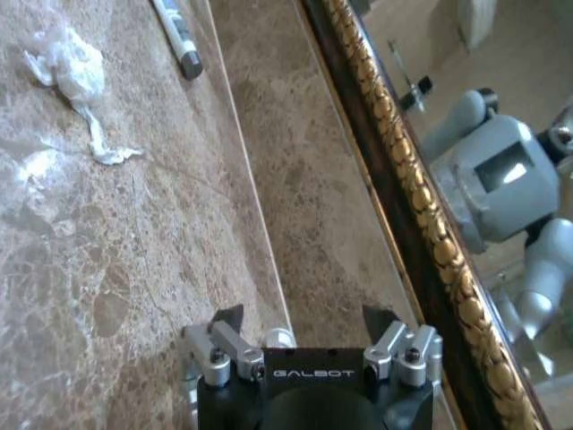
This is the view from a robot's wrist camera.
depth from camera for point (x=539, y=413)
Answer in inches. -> 8.5 inches
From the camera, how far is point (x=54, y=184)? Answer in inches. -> 6.8 inches
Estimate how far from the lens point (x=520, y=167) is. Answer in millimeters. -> 901 millimeters
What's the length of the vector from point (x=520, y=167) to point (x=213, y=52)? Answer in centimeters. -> 96.2 centimeters
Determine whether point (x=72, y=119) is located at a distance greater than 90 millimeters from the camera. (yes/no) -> yes
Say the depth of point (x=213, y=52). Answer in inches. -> 16.7 inches
